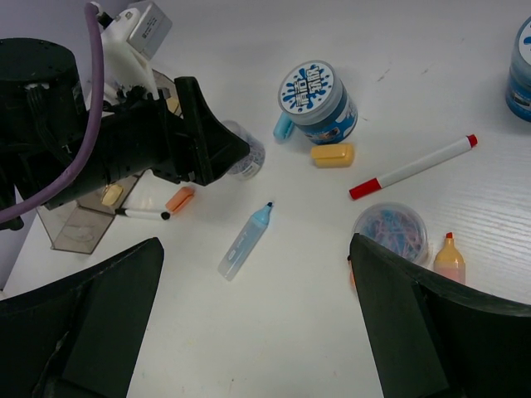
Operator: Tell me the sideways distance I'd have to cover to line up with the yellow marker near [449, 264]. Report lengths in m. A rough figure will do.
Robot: Laterally, the yellow marker near [449, 264] lies away from the gripper tips by 0.16 meters to the right.
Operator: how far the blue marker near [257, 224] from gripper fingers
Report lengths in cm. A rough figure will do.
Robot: The gap from the gripper tips to the blue marker near [257, 224] is around 23 centimeters.
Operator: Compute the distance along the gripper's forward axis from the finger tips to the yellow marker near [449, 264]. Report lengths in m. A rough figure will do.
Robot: Along where the gripper points, the separation between its tips and the yellow marker near [449, 264] is 0.05 meters.
